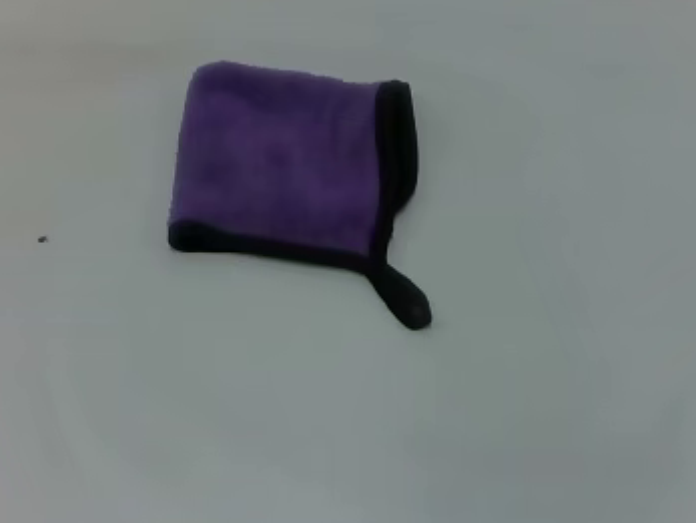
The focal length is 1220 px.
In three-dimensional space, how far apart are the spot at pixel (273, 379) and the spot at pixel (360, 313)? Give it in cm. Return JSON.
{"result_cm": 5.4}

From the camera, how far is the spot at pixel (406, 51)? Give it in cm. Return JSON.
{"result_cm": 68.6}

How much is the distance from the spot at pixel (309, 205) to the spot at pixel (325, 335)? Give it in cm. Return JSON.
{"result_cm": 7.3}

